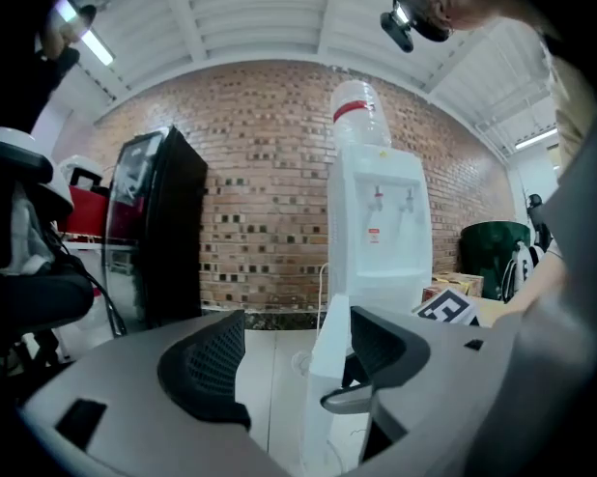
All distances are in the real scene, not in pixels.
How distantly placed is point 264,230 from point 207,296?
22.51 inches

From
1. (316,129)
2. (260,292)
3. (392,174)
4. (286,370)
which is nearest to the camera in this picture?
(392,174)

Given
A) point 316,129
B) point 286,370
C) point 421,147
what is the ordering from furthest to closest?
1. point 421,147
2. point 316,129
3. point 286,370

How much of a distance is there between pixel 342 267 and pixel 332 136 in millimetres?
995

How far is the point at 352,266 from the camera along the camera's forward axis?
0.373 meters

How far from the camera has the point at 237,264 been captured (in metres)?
0.841

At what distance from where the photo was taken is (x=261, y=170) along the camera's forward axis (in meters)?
0.877

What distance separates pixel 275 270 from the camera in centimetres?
86.0

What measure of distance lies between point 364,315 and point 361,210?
0.381 meters

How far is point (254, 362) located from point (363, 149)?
3.197 feet

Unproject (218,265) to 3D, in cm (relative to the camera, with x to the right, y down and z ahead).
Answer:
(-49.3, 16.4, 83.0)

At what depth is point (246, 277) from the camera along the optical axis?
2.766ft

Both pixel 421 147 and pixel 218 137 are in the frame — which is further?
pixel 421 147

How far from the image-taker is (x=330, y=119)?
0.937 metres

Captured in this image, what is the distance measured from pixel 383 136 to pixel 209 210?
1.007 metres

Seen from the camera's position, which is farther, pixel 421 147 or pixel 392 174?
pixel 421 147

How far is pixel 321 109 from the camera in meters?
0.934

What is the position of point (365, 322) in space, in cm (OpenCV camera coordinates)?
(3.7, 4.8, 7.0)

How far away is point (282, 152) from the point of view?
0.894 metres

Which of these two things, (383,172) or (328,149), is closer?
(383,172)

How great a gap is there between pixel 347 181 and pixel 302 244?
1.798ft

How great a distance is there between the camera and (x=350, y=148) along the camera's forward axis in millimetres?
388

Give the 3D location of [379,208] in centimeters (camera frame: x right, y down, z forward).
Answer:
(23.4, -8.9, 38.5)
